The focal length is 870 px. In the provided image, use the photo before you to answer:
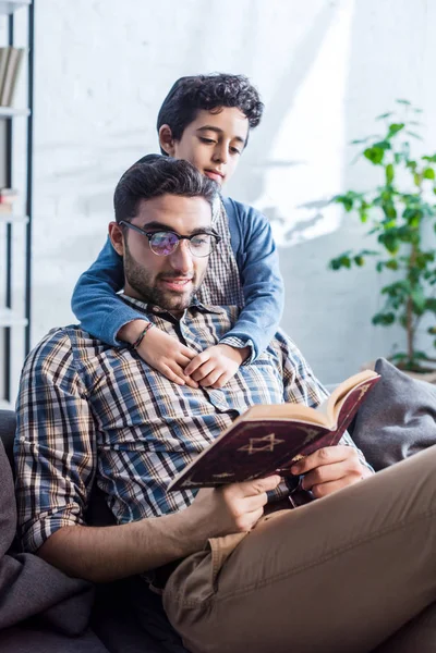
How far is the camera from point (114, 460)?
5.19ft

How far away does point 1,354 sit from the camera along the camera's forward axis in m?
3.77

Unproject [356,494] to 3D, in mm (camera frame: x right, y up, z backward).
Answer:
(206, -249, -1281)

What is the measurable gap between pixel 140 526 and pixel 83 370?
345mm

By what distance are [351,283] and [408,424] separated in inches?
108

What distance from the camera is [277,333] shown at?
1.92 m

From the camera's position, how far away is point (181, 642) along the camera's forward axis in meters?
1.41

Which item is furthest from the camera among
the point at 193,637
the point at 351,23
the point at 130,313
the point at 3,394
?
the point at 351,23

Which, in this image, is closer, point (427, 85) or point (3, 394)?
point (3, 394)

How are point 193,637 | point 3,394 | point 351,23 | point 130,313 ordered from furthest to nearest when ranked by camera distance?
1. point 351,23
2. point 3,394
3. point 130,313
4. point 193,637

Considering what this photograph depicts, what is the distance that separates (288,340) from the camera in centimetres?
192

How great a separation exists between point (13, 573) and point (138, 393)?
408mm

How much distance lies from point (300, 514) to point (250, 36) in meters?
3.32

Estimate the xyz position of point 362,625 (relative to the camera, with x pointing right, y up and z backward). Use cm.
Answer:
(21, -43, -124)

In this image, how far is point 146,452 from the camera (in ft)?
5.13

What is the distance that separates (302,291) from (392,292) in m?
0.46

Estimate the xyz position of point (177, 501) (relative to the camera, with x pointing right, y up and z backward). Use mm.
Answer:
(-70, -300, -1483)

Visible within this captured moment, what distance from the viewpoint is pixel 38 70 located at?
12.2 ft

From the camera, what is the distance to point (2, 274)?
12.2ft

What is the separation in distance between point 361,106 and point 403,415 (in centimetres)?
291

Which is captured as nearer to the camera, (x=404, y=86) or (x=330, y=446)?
(x=330, y=446)

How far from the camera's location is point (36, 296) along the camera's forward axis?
12.6 feet

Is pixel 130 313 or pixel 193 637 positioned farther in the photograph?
pixel 130 313
